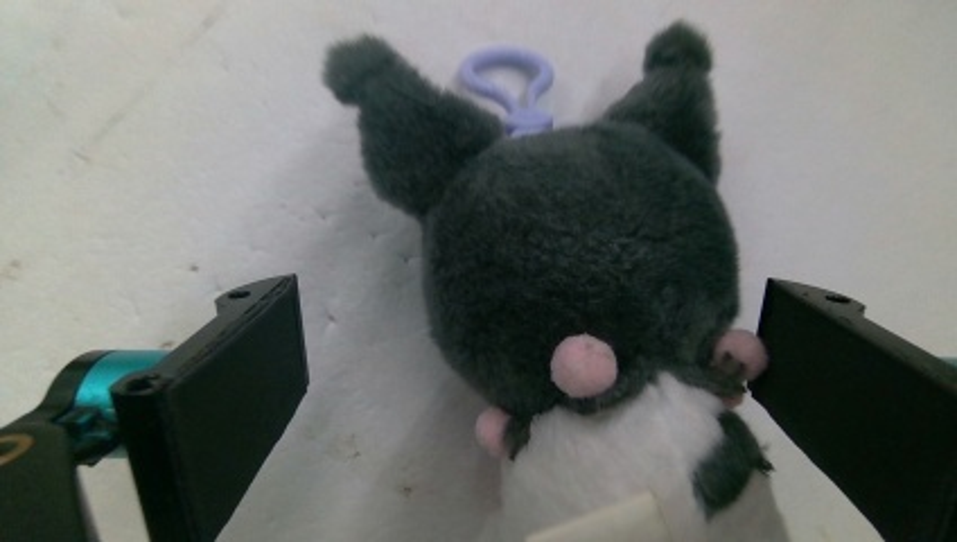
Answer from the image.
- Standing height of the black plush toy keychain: 5.6 cm.
